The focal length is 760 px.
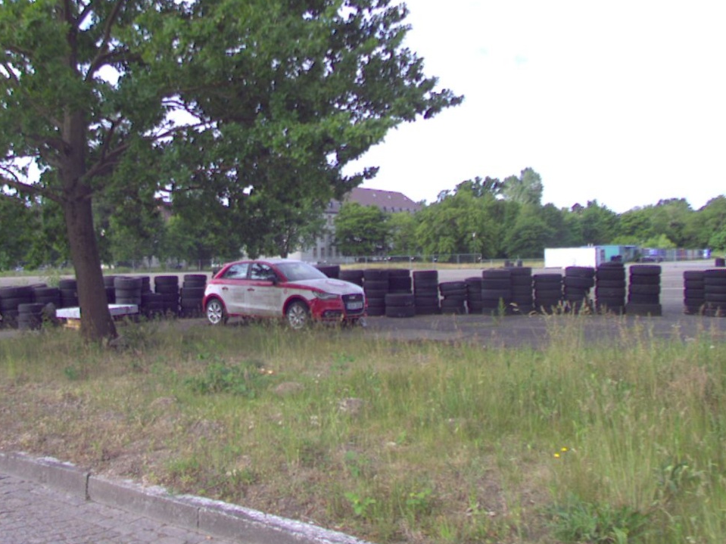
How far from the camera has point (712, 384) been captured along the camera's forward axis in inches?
217

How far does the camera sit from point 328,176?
8.63 m

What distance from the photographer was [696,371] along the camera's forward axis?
20.1 feet

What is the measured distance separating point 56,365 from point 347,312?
7.15 metres

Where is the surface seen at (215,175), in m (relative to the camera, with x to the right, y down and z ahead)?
(-1.76, -1.13, 8.87)

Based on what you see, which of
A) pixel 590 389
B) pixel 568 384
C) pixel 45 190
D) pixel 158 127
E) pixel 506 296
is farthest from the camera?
pixel 506 296

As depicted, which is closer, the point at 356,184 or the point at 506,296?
the point at 356,184

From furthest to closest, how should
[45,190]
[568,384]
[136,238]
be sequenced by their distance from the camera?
[136,238] > [45,190] > [568,384]

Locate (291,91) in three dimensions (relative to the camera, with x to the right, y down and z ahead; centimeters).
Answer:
(-79, -192, 825)

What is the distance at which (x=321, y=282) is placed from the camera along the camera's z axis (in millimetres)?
15646

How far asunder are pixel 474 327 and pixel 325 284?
3.13 metres

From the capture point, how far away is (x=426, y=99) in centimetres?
982

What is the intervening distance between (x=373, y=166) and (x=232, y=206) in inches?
107

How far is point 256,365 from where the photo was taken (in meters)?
8.60

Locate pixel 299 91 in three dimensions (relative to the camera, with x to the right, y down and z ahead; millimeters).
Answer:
(-724, -1993, 8565)

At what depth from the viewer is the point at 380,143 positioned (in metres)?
8.03

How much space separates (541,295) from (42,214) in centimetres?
1129

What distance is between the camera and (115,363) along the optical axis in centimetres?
922

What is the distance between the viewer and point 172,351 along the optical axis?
34.1 ft

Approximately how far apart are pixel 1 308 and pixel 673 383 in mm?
15073

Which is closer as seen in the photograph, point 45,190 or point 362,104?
point 362,104

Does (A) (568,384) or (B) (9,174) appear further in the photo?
(B) (9,174)

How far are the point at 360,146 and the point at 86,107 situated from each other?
3.48 m
